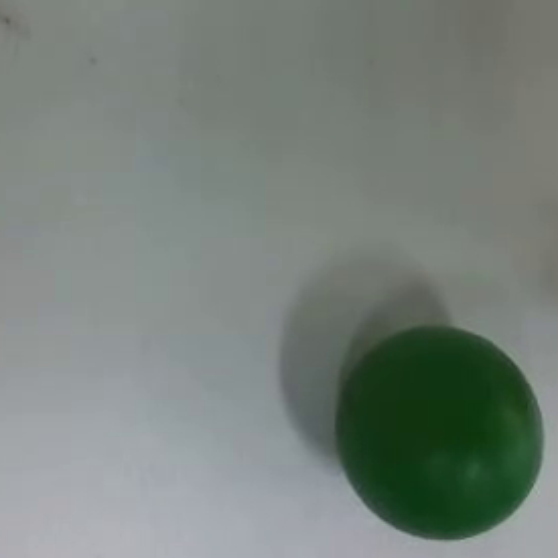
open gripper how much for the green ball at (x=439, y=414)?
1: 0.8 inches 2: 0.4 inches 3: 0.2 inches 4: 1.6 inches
4: 1.6 inches

